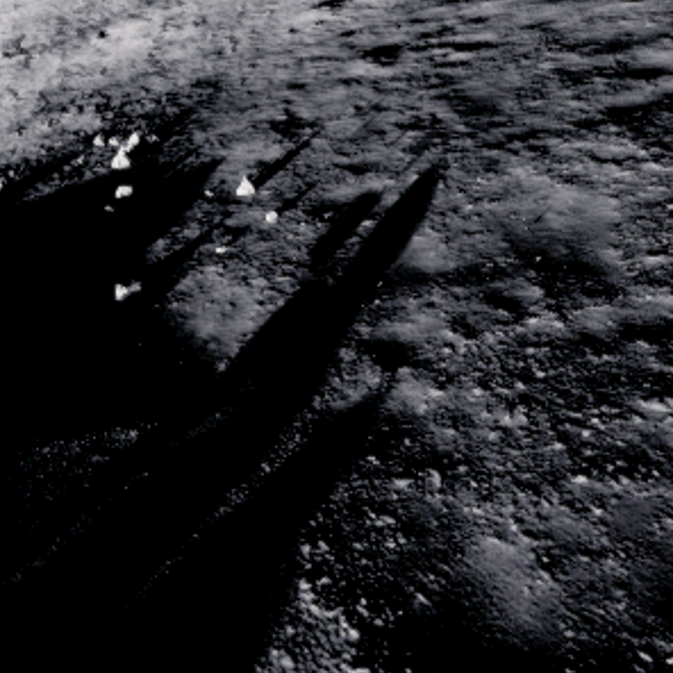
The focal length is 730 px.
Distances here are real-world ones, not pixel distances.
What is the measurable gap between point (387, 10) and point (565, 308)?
12.0 metres

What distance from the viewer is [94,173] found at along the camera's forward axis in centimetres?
1464

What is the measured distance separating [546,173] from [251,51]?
11.9m

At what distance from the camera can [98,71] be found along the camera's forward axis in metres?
23.3

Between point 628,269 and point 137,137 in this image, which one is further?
point 137,137

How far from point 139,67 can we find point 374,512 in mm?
19392

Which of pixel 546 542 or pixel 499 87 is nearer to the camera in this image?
pixel 546 542

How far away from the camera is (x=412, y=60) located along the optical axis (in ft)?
43.0

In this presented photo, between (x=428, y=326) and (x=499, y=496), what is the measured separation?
2.15 metres

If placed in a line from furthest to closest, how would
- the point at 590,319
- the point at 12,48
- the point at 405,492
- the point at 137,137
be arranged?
1. the point at 12,48
2. the point at 137,137
3. the point at 590,319
4. the point at 405,492

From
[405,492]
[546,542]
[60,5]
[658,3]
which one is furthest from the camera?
[60,5]

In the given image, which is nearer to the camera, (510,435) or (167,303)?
(510,435)

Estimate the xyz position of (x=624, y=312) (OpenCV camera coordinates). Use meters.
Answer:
(2.55, -0.25, 6.47)

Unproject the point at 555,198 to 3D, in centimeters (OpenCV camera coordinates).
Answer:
(250, -160, 812)

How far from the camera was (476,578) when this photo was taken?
5.07 m

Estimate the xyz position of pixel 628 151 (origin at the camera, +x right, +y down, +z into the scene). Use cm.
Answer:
(344, -221, 832)

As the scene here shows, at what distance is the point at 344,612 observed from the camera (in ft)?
17.1

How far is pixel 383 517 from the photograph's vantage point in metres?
5.69

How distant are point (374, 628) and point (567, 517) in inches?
58.5

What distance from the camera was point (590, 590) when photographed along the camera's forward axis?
15.6ft

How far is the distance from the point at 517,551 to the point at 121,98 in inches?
698

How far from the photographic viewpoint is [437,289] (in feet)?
24.9

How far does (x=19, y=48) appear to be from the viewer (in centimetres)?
3218
